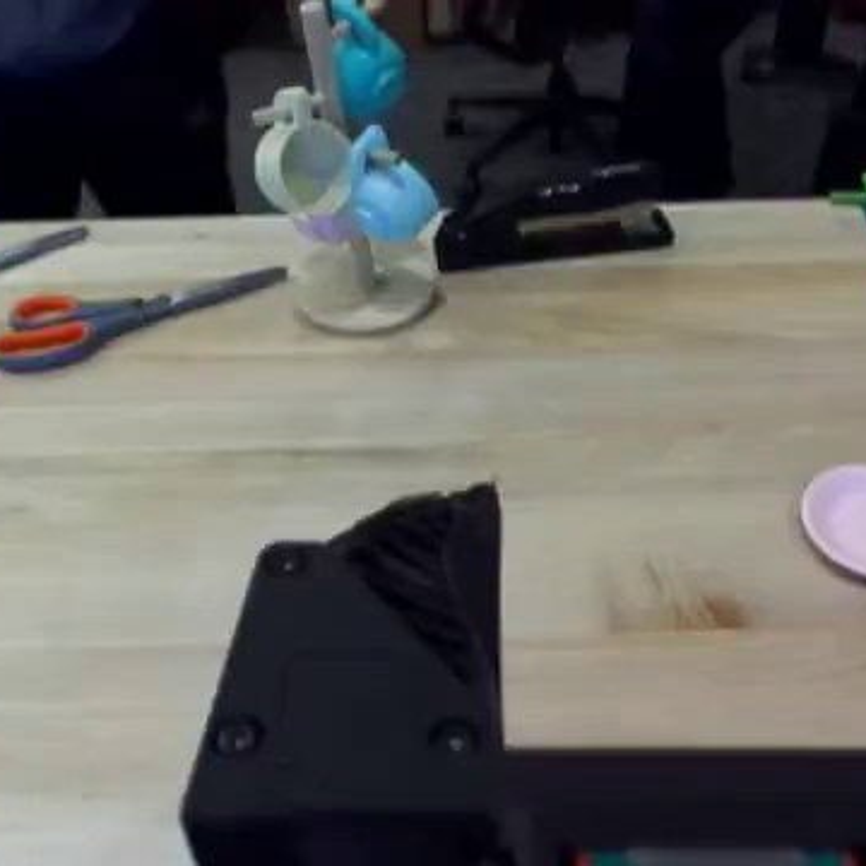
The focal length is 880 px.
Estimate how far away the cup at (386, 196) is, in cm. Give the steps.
Physical size ≈ 6.1 cm
Edges: (351, 156), (417, 232)
Size in pixels = sqrt((417 - 351)^2 + (232 - 156)^2) = 101 px
Depth = focal length * physical size / size in pixels = 880 * 6.1 / 101 = 53.1 cm
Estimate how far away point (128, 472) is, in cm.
52.7
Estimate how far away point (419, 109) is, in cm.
257.0
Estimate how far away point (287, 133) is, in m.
0.509
